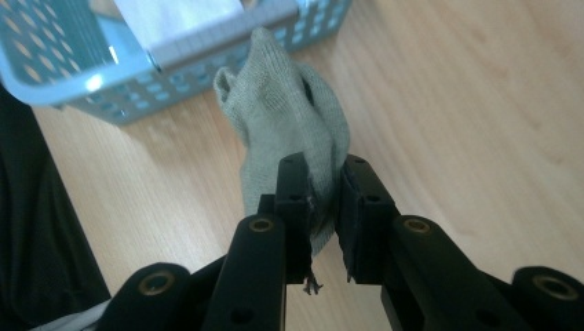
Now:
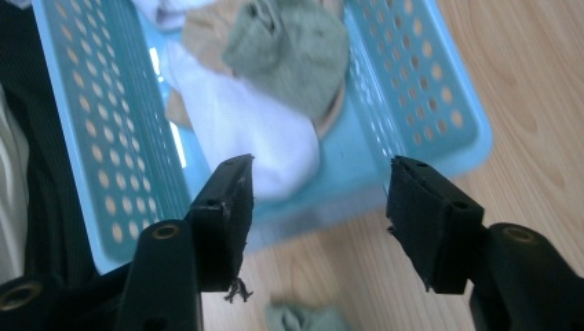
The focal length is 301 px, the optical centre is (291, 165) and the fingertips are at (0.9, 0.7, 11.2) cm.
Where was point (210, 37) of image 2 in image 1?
out of view
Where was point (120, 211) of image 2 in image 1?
[38, 62]
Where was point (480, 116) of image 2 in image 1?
out of view
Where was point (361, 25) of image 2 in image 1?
out of view
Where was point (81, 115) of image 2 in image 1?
out of view
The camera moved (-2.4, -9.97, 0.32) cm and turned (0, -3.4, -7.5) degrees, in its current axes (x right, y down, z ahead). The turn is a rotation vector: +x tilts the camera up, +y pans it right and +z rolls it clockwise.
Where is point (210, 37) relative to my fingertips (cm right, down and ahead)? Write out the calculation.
Same point in image 1: out of view, so can't triangulate
Depth by eye ≈ 22.6 cm
Right of the camera = (x - centre x) * depth / focal length = (210 - 291) * 22.6 / 301 = -6.1 cm
Down from the camera = (y - centre y) * depth / focal length = (37 - 165) * 22.6 / 301 = -9.6 cm
From the fingertips = (right, down, depth) - fingertips = (-6.1, -9.6, 22.6) - (0.9, 0.7, 11.2) = (-7.0, -10.3, 11.4) cm
Between the fingers? no
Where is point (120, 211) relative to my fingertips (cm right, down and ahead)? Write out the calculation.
Same point in image 1: (38, 62)
Lens distortion: small
With the camera's turn undone = (38, 62) rotated by (0, 3.4, 7.5) degrees = (82, 37)
Parallax in y = 37 - 211 = -174 px
Pixels from centre = 37 - 165 = -128 px
Depth = (focal length * move down - pixels from centre * move ahead) / parallax = (301 * (-9.97) - (-128) * 0.32) / (-174) = (-3000.97 - (-40.96)) / (-174) = -2960.01 / (-174) = 17.0 cm
Right of the camera ≈ -9.8 cm
Down from the camera ≈ 2.7 cm
From the fingertips = (right, down, depth) - fingertips = (-9.8, 2.7, 17.0) - (0.9, 0.7, 11.2) = (-10.7, 2.0, 5.8) cm
Between the fingers? no
